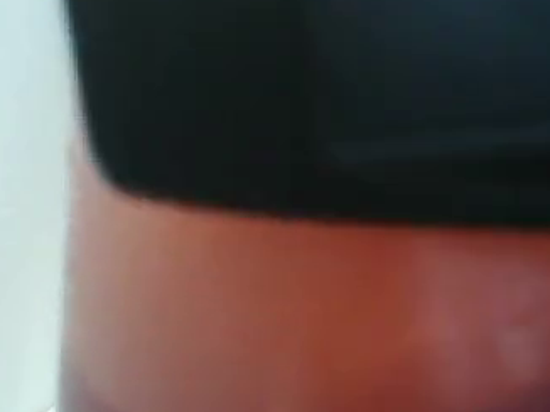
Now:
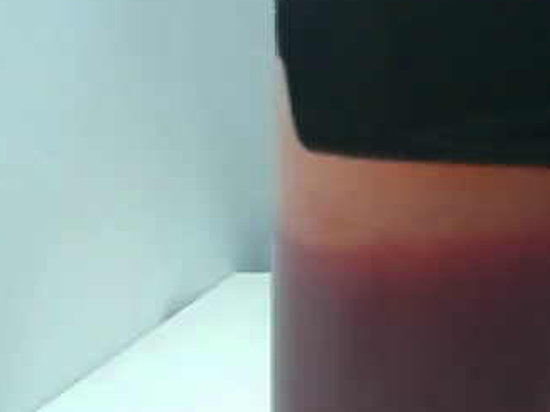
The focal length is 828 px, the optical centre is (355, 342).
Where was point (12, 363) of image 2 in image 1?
[6, 384]
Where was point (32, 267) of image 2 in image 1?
[20, 295]
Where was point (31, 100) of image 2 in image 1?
[10, 143]
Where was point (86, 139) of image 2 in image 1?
[64, 174]
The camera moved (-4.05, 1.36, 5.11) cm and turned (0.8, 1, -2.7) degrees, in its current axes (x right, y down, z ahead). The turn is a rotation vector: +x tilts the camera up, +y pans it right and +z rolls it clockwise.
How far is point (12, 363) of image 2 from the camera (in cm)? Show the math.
In image 1: (6, 384)
Lens distortion: small
With the camera's turn undone = (6, 384) rotated by (-0.8, -1, 2.7) degrees = (-13, 379)
Disparity in x = -13 - 12 = -25 px
Pixels from centre = -13 - 355 = -368 px
Depth = (focal length * move right - pixels from centre * move ahead) / disparity = (828 * (-4.05) - (-368) * 5.11) / (-25) = (-3353.4 - (-1880.48)) / (-25) = -1472.92 / (-25) = 58.9 cm
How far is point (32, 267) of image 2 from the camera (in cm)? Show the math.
In image 1: (20, 295)
Lens distortion: small
With the camera's turn undone = (20, 295) rotated by (-0.8, -1, 2.7) degrees = (6, 290)
Disparity in x = 6 - 32 = -26 px
Pixels from centre = 6 - 355 = -349 px
Depth = (focal length * move right - pixels from centre * move ahead) / disparity = (828 * (-4.05) - (-349) * 5.11) / (-26) = (-3353.4 - (-1783.39)) / (-26) = -1570.01 / (-26) = 60.4 cm
